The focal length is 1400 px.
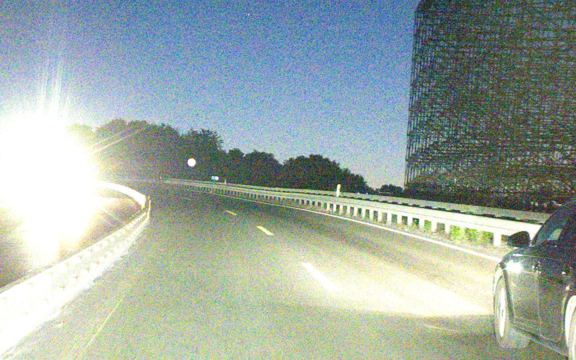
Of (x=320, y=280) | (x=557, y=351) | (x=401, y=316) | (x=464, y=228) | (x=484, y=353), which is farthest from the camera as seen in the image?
(x=464, y=228)

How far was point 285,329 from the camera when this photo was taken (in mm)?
13722

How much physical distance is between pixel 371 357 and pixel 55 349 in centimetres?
273

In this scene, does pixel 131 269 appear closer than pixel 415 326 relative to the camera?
No

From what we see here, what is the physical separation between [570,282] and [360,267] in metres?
13.4

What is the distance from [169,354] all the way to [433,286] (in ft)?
27.2

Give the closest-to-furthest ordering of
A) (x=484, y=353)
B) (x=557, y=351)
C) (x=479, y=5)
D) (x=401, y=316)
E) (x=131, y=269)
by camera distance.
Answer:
(x=557, y=351)
(x=484, y=353)
(x=401, y=316)
(x=131, y=269)
(x=479, y=5)

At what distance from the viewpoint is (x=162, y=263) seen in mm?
23661

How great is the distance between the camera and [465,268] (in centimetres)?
2349

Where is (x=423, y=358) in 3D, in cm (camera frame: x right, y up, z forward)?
(114, -149, 1187)

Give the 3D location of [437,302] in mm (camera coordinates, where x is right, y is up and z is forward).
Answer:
(1832, -1494, 17331)

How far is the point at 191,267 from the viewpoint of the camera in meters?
22.6

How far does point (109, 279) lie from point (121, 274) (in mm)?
1140

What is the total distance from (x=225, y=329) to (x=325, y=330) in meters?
0.99

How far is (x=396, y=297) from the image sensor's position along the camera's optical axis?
17.9m

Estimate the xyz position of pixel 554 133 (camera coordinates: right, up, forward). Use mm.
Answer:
(11573, 1978, 61293)

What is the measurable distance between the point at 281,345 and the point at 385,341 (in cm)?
106

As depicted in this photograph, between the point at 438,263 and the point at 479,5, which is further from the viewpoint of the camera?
the point at 479,5

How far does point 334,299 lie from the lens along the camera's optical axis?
17331 millimetres

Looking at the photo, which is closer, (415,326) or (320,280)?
(415,326)

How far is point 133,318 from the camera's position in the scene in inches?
589

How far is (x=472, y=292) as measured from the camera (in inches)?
740

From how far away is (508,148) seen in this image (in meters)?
66.3
